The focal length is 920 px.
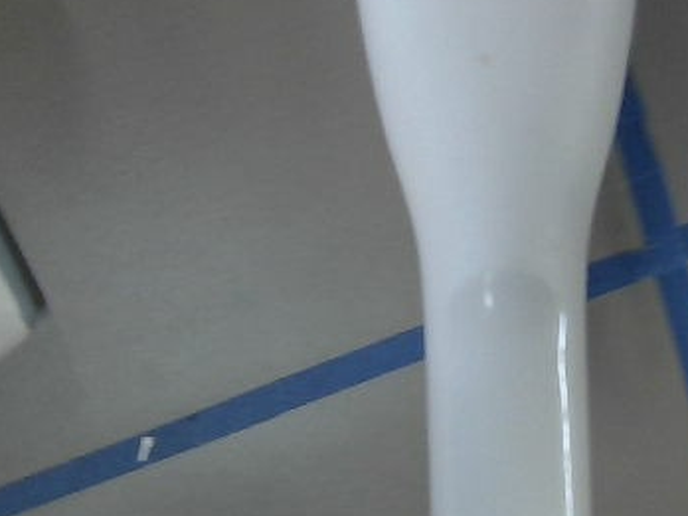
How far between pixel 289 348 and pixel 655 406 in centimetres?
10.7

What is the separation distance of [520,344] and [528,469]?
17 millimetres

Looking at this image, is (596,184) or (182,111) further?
(182,111)

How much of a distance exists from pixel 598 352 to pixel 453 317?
0.453 ft

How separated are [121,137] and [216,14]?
1.58 inches

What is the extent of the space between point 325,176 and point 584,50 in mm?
127

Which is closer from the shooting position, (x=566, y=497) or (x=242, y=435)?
(x=566, y=497)

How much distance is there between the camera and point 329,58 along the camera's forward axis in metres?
0.240

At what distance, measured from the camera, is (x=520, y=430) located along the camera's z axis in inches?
4.90

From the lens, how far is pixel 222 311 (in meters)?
0.257

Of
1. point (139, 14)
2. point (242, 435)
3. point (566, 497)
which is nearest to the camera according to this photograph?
point (566, 497)

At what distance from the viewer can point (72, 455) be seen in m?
0.270

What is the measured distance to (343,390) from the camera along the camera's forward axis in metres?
0.261

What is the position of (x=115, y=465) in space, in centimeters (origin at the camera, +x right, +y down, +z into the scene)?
(-6.6, 6.0, 27.0)

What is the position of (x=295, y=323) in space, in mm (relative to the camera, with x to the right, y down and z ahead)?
(-13, 18, 257)

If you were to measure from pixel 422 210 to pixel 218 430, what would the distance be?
0.151 metres

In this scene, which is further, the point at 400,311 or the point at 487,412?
the point at 400,311

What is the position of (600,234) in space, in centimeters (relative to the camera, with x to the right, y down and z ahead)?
(7.0, -0.7, 24.6)

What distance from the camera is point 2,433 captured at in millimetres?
269

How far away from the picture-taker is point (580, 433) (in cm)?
12.8

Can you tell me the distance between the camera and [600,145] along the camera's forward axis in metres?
0.131

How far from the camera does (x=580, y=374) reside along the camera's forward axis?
12.9 cm

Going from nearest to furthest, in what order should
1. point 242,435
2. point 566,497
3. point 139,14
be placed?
point 566,497
point 139,14
point 242,435
